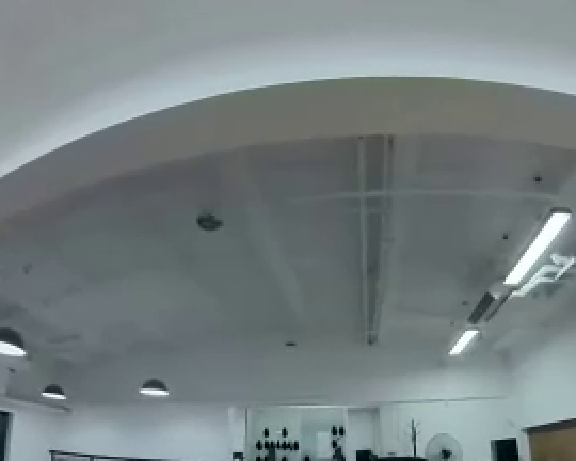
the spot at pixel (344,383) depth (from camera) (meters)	4.9
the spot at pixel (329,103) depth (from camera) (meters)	1.0
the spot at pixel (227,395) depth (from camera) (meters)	5.2
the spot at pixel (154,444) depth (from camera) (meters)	5.0
